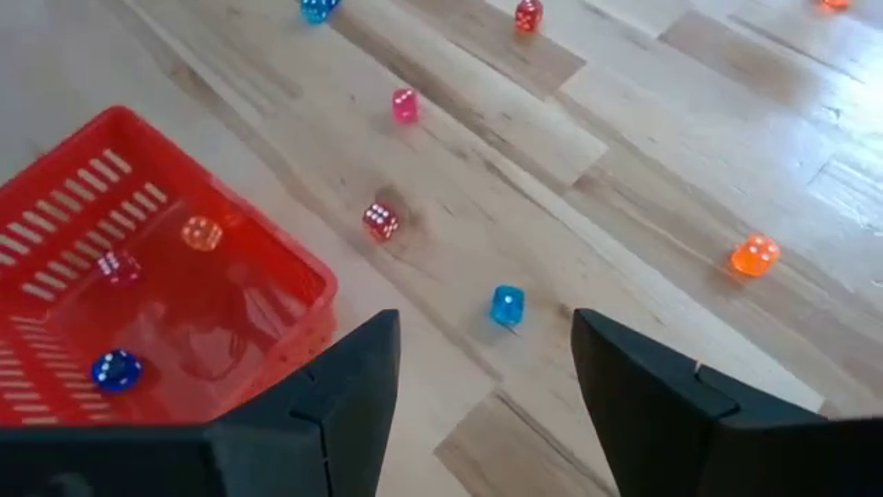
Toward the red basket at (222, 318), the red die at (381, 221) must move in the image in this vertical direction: down.
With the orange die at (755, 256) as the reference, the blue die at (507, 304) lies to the left in the picture.
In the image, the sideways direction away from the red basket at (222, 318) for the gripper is right.
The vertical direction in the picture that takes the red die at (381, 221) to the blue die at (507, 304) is down.
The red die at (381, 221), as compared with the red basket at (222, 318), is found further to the right in the image.
